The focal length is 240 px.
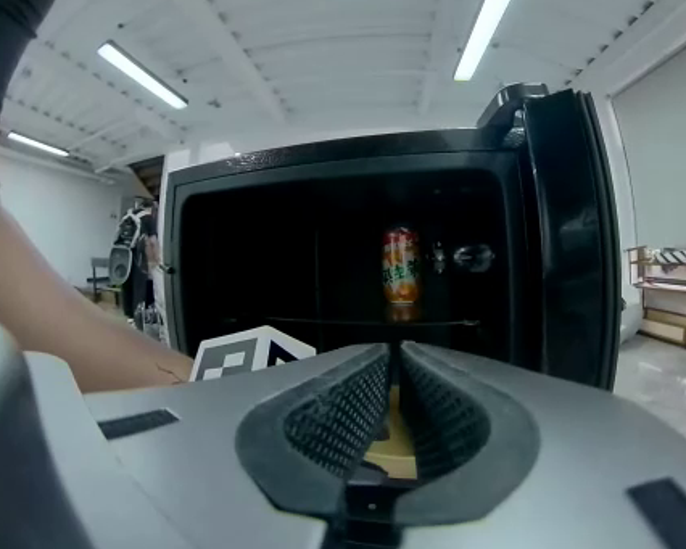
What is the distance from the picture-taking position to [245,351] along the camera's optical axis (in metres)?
0.159

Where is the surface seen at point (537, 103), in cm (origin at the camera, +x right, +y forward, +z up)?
(12.6, 10.1, 10.9)

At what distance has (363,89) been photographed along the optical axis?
2821 mm

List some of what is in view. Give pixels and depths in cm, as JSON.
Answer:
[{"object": "can", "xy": [401, 274], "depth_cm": 35.4}]

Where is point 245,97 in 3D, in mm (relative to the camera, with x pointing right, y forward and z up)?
(-1590, 2984, 2522)

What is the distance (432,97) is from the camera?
112.36 inches

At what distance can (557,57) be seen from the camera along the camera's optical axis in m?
1.466

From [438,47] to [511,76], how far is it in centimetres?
126.2

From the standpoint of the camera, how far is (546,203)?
0.117m

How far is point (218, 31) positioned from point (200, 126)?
93.84 inches

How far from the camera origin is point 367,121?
3449 mm

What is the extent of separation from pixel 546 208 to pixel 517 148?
0.059 m

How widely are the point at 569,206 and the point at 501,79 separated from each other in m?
3.915

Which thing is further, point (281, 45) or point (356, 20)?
point (281, 45)

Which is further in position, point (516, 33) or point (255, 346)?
point (516, 33)

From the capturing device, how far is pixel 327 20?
5.380ft

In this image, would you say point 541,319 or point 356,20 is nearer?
point 541,319

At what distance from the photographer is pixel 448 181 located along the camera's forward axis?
181 mm
